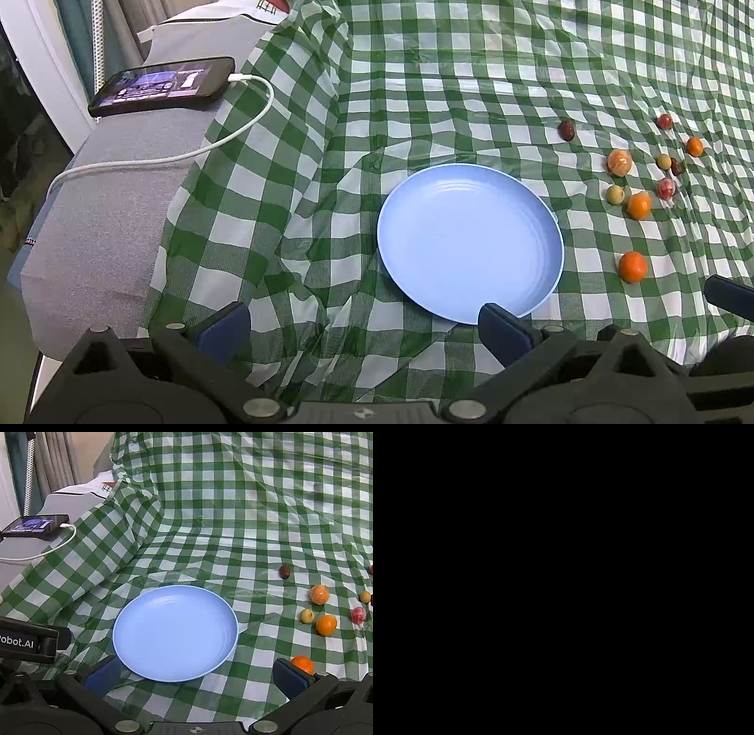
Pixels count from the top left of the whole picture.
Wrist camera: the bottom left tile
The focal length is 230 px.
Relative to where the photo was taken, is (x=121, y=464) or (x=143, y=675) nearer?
(x=143, y=675)

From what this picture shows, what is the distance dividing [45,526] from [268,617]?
453 mm

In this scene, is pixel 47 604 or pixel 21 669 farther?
pixel 47 604

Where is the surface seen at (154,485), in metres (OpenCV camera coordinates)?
(-0.102, -0.309, 0.684)

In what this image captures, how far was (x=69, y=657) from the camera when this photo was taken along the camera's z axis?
1.067 ft

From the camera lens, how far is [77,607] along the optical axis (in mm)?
409

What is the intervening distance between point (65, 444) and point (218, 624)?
42.01 inches

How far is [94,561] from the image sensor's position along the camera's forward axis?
44.7 cm

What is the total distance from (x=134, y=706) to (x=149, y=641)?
112mm

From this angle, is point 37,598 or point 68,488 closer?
point 37,598

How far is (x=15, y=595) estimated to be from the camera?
0.30 m

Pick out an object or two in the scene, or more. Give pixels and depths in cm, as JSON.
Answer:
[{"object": "plate", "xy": [149, 645], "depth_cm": 36.1}]

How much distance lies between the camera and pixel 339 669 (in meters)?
0.29

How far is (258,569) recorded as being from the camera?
50.3 cm

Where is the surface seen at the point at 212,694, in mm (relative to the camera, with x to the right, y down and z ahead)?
(34, 151, 293)

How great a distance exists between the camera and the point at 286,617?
39.0 cm

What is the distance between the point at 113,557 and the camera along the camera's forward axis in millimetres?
500

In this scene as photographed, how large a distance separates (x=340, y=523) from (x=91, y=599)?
675mm
